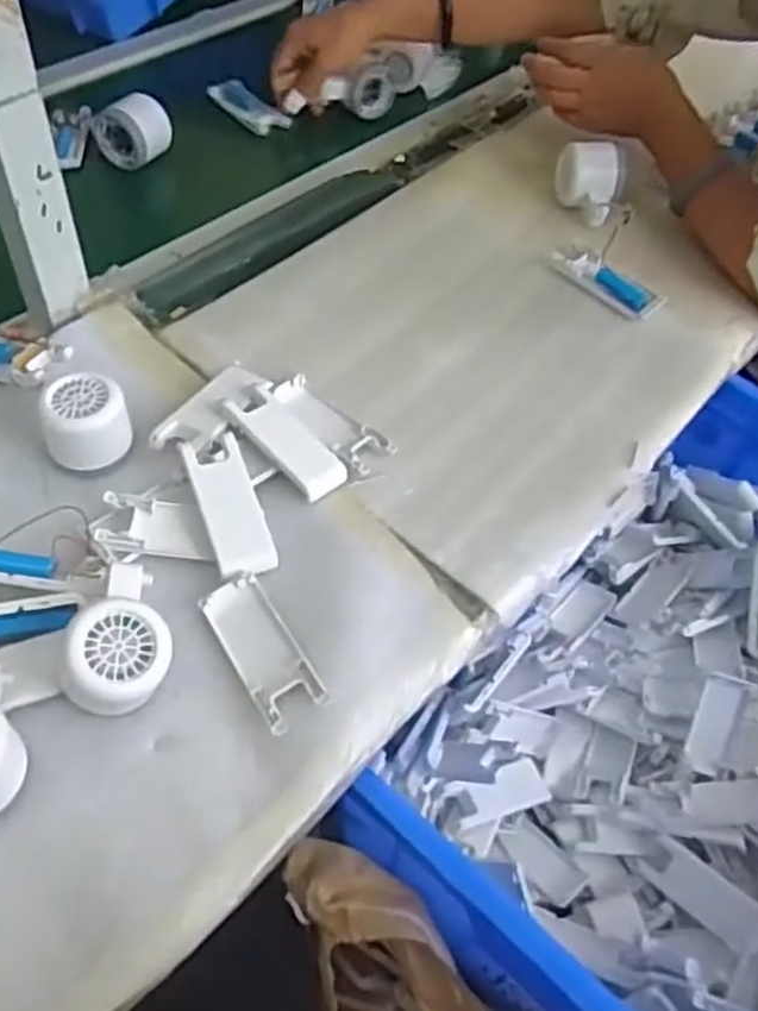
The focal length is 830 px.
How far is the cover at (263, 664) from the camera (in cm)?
49.9
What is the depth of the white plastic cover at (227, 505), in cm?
55.0
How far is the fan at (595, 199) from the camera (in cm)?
76.3
